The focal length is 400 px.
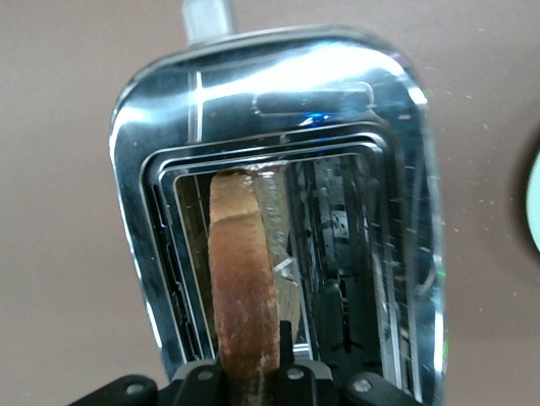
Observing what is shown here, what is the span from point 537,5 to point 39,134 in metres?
0.453

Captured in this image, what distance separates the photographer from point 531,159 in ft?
1.089

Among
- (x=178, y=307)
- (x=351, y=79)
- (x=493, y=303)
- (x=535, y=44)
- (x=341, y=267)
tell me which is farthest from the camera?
(x=493, y=303)

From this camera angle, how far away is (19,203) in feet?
1.351

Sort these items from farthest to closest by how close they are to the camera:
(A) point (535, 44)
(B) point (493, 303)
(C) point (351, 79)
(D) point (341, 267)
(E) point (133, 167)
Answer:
1. (B) point (493, 303)
2. (A) point (535, 44)
3. (D) point (341, 267)
4. (E) point (133, 167)
5. (C) point (351, 79)

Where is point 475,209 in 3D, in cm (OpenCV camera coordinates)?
(18.7, 0.6, 35.2)

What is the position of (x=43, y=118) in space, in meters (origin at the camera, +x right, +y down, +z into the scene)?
(-0.217, -0.081, 0.381)

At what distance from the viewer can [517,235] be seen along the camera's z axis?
1.158 feet

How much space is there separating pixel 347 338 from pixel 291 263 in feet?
0.217

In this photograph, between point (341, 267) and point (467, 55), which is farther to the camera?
point (467, 55)

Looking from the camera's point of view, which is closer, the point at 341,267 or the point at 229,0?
the point at 341,267

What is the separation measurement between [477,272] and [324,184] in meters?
0.239

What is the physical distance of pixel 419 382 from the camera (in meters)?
0.202

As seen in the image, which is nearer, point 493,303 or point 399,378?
point 399,378

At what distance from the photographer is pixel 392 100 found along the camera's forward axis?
163 millimetres

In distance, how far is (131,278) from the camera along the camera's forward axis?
1.379 feet

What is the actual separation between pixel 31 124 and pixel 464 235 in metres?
0.425

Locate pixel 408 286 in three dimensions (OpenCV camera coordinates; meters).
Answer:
(0.065, 0.039, 0.185)

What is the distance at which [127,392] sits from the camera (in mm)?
109

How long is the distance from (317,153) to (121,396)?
4.52 inches

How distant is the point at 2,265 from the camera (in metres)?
0.437

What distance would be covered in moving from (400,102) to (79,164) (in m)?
0.331

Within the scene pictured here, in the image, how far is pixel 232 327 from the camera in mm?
117
